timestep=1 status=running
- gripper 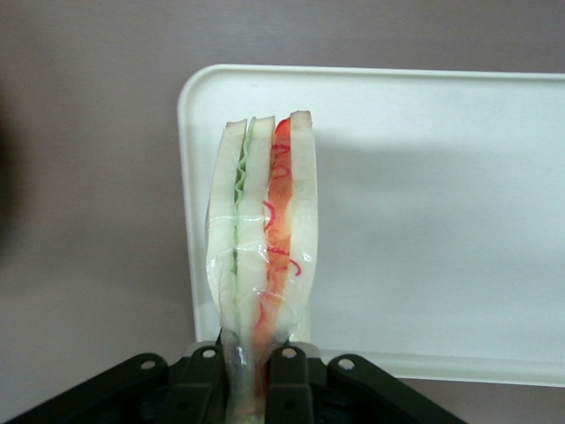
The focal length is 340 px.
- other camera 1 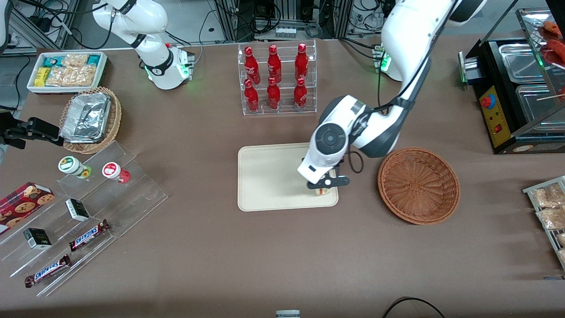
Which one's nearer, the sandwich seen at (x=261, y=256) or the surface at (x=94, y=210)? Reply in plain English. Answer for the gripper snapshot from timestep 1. the sandwich seen at (x=261, y=256)
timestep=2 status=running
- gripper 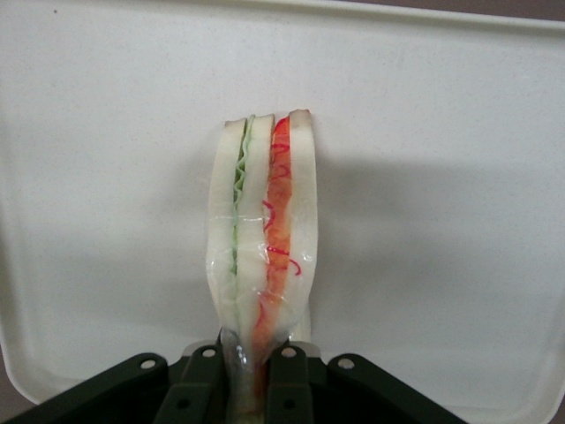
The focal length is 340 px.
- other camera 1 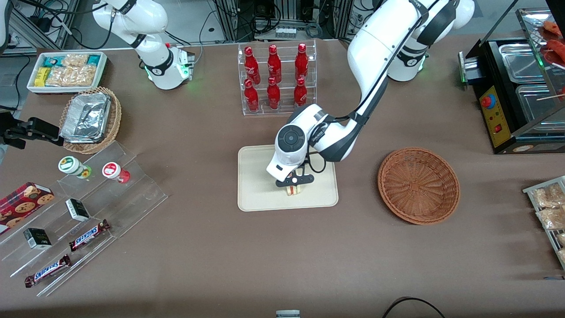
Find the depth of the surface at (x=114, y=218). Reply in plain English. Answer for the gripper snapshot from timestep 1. It's 11.5 inches away.
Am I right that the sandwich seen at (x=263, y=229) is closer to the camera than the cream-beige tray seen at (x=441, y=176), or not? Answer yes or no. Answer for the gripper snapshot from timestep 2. Yes.
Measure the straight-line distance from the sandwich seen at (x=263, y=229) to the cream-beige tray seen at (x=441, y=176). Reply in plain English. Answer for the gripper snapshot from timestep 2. Approximately 4.7 inches.
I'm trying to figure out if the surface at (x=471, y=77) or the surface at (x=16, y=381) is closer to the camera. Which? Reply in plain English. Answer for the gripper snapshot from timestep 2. That's the surface at (x=471, y=77).
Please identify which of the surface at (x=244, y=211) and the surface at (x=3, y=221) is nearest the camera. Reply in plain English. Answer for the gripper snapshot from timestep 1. The surface at (x=244, y=211) is nearer the lens.
